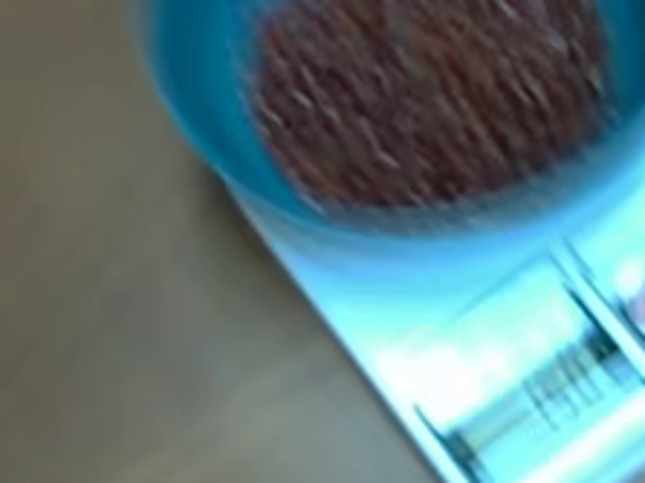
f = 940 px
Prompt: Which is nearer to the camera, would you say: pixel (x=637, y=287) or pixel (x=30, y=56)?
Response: pixel (x=637, y=287)

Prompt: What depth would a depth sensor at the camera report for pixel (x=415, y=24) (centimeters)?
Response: 34.0

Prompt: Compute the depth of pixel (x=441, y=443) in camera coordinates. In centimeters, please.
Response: 32.5

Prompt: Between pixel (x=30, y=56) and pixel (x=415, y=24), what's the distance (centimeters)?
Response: 18.6

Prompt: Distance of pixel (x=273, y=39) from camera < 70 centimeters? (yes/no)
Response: yes

